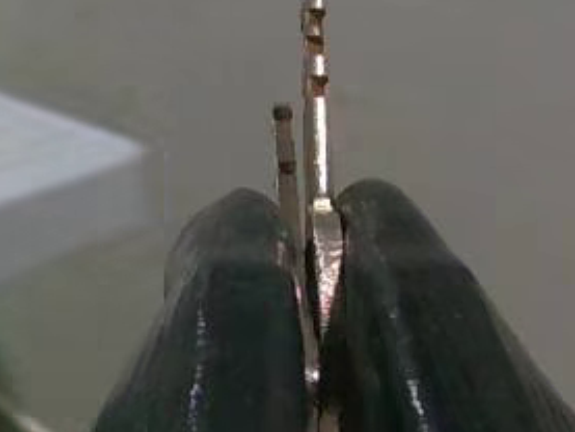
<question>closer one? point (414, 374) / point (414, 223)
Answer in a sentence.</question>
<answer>Measured from the camera, the closer of point (414, 374) and point (414, 223) is point (414, 374).</answer>
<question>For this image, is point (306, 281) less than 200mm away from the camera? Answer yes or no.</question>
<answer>Yes</answer>
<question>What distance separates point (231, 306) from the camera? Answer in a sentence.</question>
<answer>Seen from the camera, point (231, 306) lies at a depth of 71mm.</answer>
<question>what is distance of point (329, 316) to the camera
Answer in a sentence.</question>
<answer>Point (329, 316) appears at a camera distance of 83mm.</answer>
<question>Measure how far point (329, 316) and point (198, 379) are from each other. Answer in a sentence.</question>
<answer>A straight line from point (329, 316) to point (198, 379) would be 22mm long.</answer>
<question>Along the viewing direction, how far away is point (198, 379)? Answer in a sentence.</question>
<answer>From the viewpoint of this photo, point (198, 379) is 64mm away.</answer>
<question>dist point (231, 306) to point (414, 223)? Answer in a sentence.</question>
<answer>A straight line from point (231, 306) to point (414, 223) would be 25mm long.</answer>
